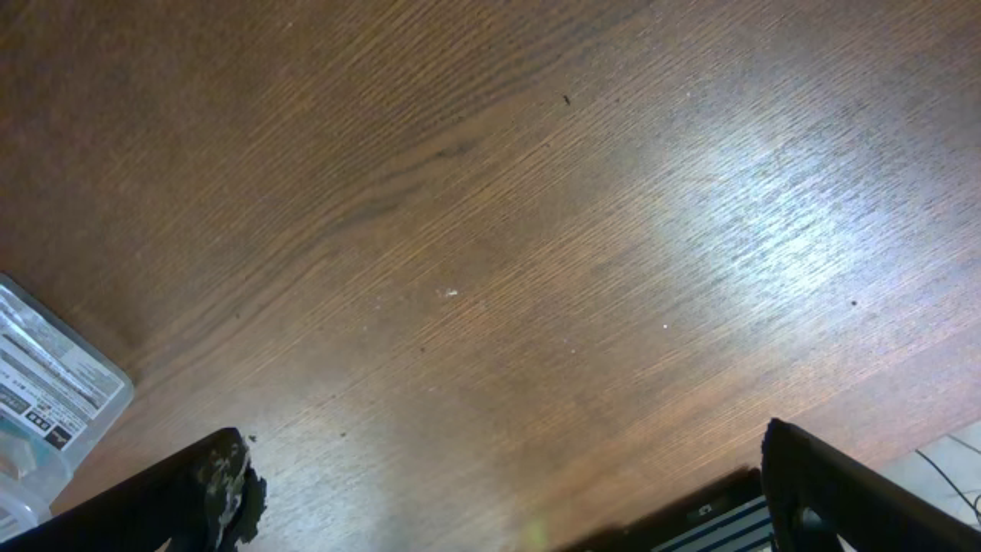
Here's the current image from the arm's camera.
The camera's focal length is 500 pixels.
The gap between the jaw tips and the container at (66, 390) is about 28.6 cm.
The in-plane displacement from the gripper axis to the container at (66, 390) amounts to 22.8 cm to the left and 9.6 cm down.
